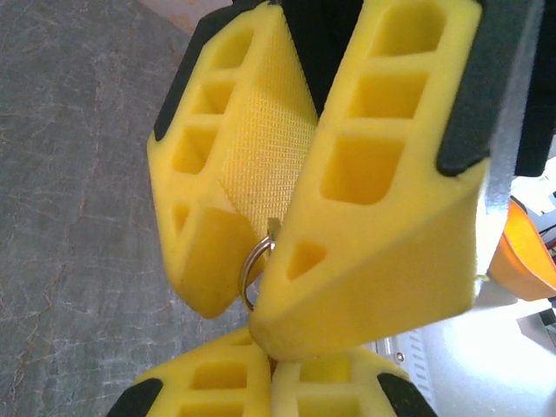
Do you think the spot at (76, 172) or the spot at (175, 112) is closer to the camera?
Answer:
the spot at (175, 112)
